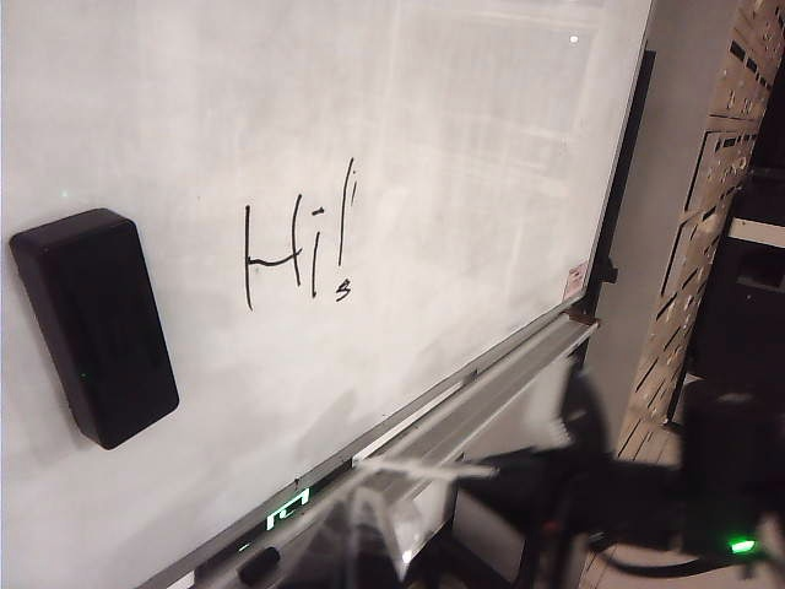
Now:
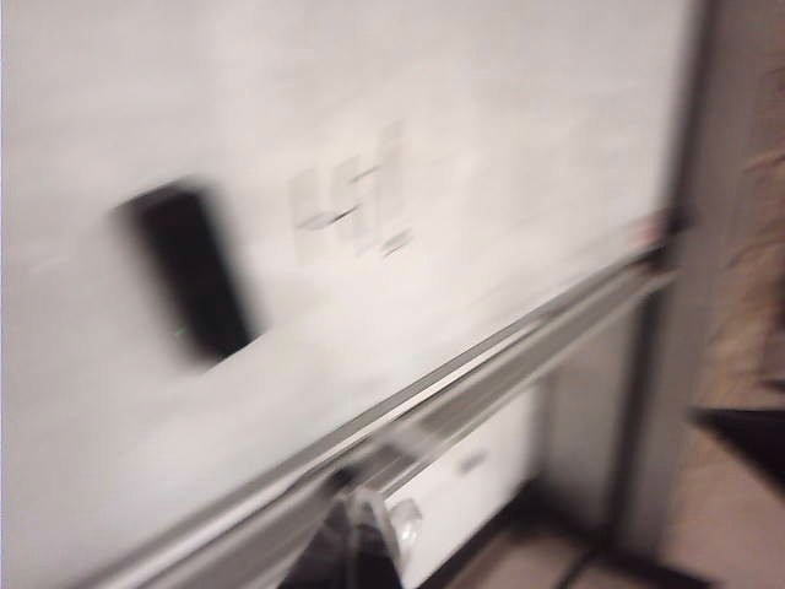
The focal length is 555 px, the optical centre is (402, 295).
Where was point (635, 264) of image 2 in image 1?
[569, 311]
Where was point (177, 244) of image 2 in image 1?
[83, 294]
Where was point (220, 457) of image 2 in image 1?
[122, 547]
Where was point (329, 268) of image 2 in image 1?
[269, 318]
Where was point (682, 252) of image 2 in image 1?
[611, 301]
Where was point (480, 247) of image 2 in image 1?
[429, 294]
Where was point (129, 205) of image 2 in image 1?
[22, 241]
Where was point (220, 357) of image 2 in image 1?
[130, 431]
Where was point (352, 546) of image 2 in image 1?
on the gripper
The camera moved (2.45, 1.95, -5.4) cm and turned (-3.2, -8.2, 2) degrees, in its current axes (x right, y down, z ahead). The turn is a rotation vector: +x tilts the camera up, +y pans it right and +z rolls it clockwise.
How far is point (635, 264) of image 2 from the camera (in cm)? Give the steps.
In image 1: (569, 311)
Lens distortion: small
With the camera's turn undone = (569, 311) rotated by (3.2, 8.2, -2) degrees = (660, 272)
Disparity in x = 660 − 635 = 25 px
Pixels from centre = 660 − 402 = 258 px
Depth = (focal length × move right − pixels from centre × move ahead) / disparity = (555 × 2.45 − 258 × (-5.4)) / 25 = (1359.75 − (-1393.2)) / 25 = 2752.95 / 25 = 110.1 cm
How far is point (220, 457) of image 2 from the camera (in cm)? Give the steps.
In image 1: (122, 547)
Lens distortion: small
With the camera's turn undone = (122, 547) rotated by (3.2, 8.2, -2) degrees = (228, 505)
Disparity in y = 505 − 457 = 48 px
Pixels from centre = 505 − 295 = 210 px
Depth = (focal length × move down − pixels from centre × move ahead) / disparity = (555 × 1.95 − 210 × (-5.4)) / 48 = (1082.25 − (-1134)) / 48 = 2216.25 / 48 = 46.2 cm
